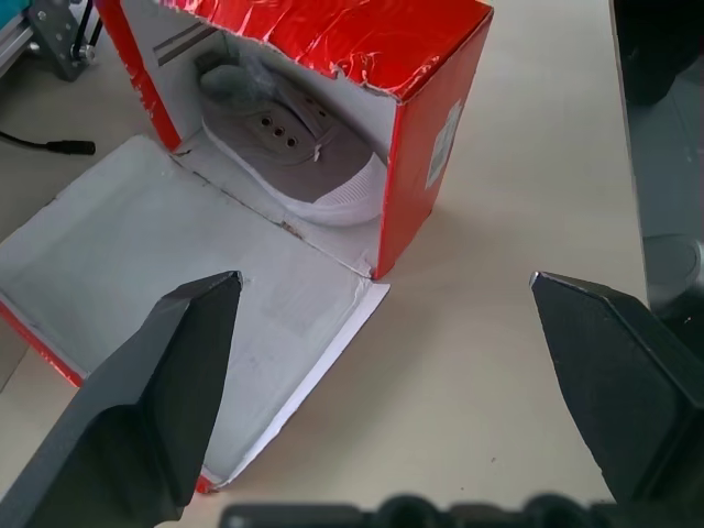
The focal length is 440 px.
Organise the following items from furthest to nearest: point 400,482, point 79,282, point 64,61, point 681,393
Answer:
point 64,61, point 79,282, point 400,482, point 681,393

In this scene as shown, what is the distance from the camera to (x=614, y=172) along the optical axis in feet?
1.07

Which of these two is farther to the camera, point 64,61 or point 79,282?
point 64,61

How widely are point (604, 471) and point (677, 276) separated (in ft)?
1.42

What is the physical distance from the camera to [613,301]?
0.251 feet

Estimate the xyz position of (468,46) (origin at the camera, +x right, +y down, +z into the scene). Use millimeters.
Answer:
(52, -97, 188)

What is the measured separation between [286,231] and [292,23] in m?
0.14

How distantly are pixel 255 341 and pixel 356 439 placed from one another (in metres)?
0.08

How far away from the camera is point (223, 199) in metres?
0.32

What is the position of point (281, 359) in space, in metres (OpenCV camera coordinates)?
(-0.042, 0.056, 0.263)

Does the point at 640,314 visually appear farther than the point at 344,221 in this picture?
No

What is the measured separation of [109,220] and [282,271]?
0.13m

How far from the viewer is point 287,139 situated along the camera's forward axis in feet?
0.97

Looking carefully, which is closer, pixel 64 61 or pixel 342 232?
pixel 342 232

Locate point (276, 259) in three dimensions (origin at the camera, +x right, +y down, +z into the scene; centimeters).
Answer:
(-5.0, -0.5, 29.2)

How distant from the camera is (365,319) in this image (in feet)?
0.87

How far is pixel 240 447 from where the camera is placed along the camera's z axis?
23.8 cm

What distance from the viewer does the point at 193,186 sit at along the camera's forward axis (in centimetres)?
32.3

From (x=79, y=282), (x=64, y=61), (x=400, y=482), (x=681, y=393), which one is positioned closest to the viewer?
(x=681, y=393)

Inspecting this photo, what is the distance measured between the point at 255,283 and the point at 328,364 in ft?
0.25

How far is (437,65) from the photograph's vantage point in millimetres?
174

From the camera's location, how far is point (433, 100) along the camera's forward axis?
0.19 meters
